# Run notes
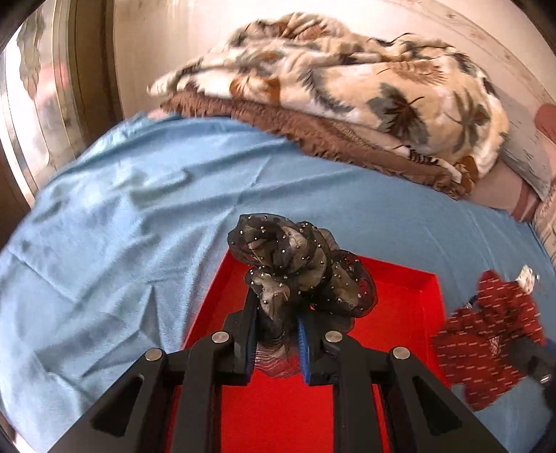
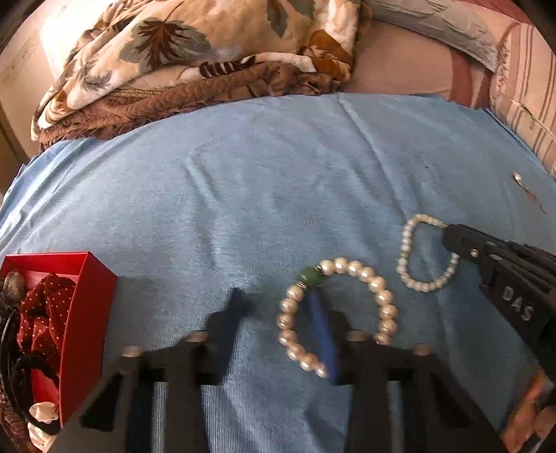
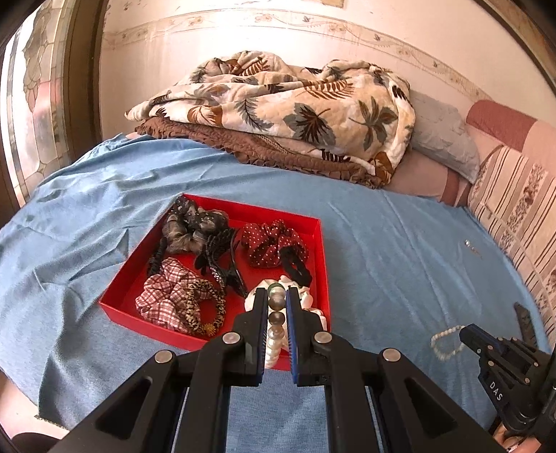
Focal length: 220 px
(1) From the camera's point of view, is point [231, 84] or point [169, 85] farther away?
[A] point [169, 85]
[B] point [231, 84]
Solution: A
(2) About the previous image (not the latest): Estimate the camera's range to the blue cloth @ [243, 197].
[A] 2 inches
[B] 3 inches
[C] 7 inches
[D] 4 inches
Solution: C
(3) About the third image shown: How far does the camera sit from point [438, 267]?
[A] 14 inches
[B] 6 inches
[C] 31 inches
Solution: A
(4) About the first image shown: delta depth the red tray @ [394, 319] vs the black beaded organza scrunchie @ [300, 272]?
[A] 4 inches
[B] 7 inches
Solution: A
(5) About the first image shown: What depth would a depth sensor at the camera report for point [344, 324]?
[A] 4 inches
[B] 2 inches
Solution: A
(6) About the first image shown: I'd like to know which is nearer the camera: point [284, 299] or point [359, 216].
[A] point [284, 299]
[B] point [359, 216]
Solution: A
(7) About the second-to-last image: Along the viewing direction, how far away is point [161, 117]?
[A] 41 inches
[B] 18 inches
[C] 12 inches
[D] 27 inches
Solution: C
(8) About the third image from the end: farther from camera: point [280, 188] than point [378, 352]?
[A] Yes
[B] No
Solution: A
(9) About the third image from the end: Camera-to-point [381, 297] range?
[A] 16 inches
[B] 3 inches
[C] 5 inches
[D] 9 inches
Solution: D
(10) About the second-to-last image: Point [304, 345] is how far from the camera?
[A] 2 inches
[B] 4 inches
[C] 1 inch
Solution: B
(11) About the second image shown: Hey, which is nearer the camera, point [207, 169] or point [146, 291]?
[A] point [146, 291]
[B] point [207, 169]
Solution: A
